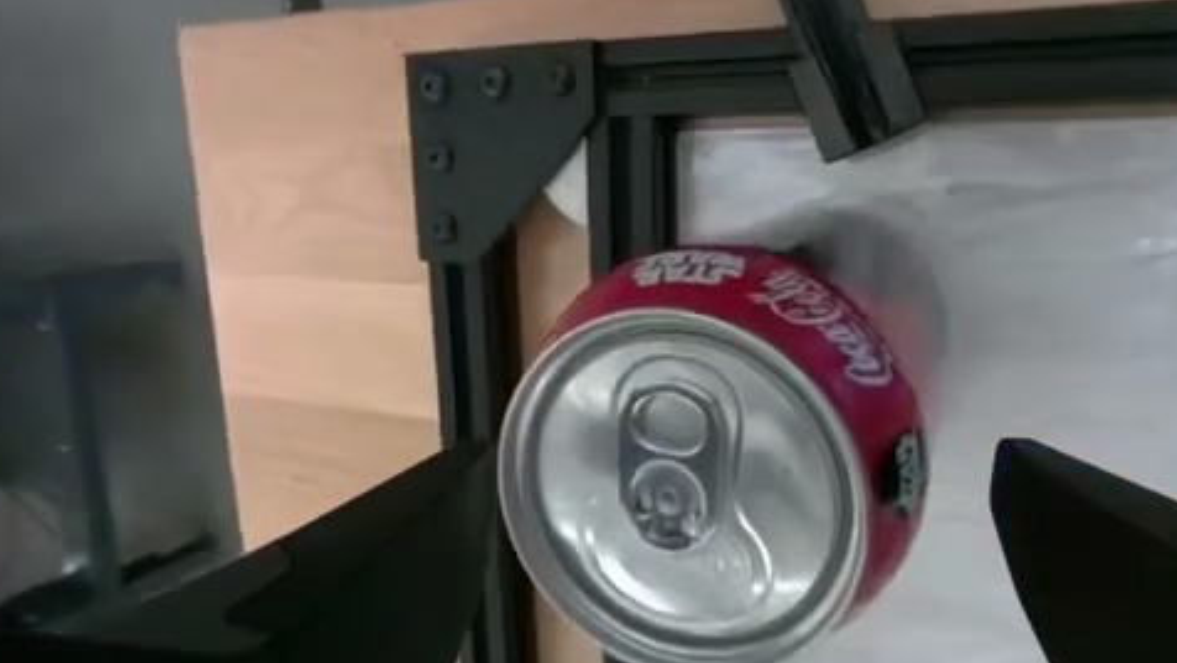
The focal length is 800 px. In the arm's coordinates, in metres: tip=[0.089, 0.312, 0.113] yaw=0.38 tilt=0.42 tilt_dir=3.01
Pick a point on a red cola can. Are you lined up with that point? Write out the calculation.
Red cola can: pixel (715, 461)
Where the gripper would land: (796, 407)
Gap right in the image ≈ -0.016 m
Gap up in the image ≈ -0.012 m
Image right, in the arm's axes = (cos(yaw), sin(yaw)) = (cos(0.38), sin(0.38)) = (0.929, 0.371)
Image up, in the arm's axes = (-sin(yaw), cos(yaw)) = (-0.371, 0.929)
Move = gap right × image right + gap up × image up = -0.016 × (0.929, 0.371) + (-0.012) × (-0.371, 0.929) = (-0.010, -0.017) m
New position = tip + move = (0.089, 0.312) + (-0.010, -0.017) = (0.079, 0.295) m
Length of the move = √((-0.010)² + (-0.017)²) = 0.01972 m
Lined up (within 0.02 m)? 0.01972 < 0.02, so yes
